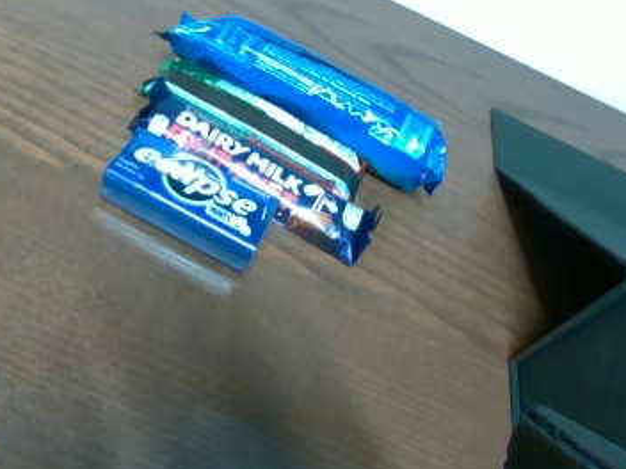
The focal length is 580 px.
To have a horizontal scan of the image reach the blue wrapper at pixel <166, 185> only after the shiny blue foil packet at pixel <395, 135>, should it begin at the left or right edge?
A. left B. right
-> B. right
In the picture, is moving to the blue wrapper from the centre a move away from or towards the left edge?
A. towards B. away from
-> A. towards
